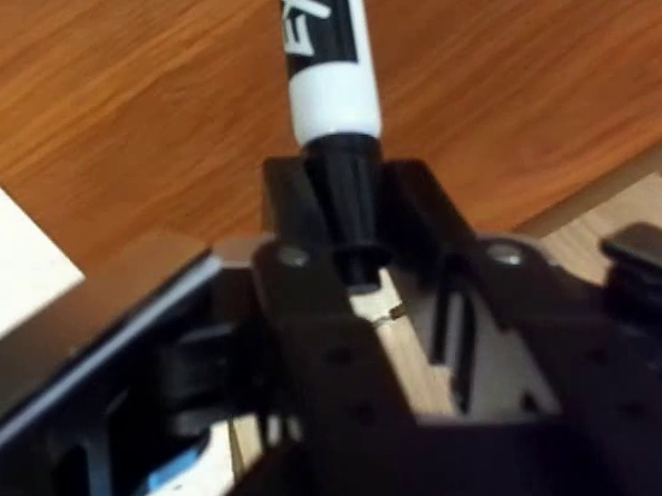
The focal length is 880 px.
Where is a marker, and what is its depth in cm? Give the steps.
Position in the image: (335, 107)
Edges: (281, 32), (365, 21)
Apparent span = √((365 - 281)² + (32 - 21)²) = 85 px
Physical span ≈ 1.6 cm
Depth = focal length · physical span / apparent span = 880 · 1.6 / 85 = 16.6 cm
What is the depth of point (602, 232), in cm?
36.5
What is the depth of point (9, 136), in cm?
36.1
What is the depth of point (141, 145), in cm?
36.5
